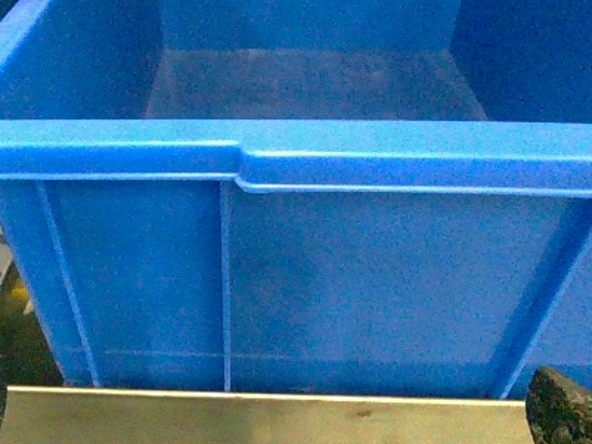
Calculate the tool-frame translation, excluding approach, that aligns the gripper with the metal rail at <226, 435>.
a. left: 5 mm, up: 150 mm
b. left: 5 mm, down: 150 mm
b. left: 5 mm, down: 150 mm
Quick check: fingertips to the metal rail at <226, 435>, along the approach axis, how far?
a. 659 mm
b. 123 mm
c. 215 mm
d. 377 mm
b. 123 mm
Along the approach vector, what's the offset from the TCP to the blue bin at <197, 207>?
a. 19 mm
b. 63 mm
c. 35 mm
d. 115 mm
d. 115 mm
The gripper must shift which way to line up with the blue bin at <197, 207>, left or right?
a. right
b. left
b. left
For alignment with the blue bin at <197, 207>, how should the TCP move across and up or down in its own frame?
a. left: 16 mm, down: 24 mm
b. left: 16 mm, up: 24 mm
a. left: 16 mm, down: 24 mm
